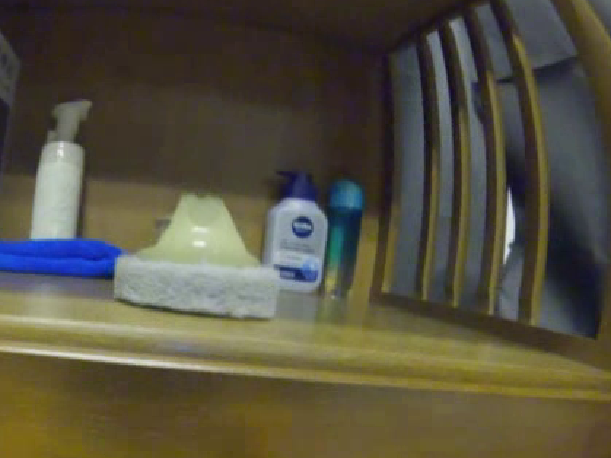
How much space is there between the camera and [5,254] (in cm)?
28.6

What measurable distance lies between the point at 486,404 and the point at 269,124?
430 millimetres

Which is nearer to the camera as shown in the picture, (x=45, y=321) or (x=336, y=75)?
(x=45, y=321)

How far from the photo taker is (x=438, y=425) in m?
0.147

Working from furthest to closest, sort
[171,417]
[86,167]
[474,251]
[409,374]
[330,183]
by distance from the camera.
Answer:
[330,183], [86,167], [474,251], [409,374], [171,417]

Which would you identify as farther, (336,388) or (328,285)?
(328,285)

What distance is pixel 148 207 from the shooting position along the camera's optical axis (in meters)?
0.465

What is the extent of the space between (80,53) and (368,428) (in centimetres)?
51.5

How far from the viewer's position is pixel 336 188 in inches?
20.24

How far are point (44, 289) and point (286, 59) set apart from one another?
45.2 cm

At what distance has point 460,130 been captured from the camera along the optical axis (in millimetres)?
416

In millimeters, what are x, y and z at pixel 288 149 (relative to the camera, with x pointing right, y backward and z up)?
(-14, -524, 102)

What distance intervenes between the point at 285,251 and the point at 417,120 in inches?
9.18

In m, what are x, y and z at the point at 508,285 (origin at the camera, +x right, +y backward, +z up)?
(0.161, -0.340, -0.036)

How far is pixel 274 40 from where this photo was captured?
53.9cm

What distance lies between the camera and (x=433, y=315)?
1.247 feet

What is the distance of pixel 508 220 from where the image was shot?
1.163ft

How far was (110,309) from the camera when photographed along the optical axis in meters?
0.152

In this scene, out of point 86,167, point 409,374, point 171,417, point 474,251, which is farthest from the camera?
point 86,167

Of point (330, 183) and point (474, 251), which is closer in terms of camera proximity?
point (474, 251)

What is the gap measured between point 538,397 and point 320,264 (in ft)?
1.071

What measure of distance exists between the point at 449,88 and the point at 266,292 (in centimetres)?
35.4

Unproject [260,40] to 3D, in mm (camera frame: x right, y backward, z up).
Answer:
(-30, -533, 268)
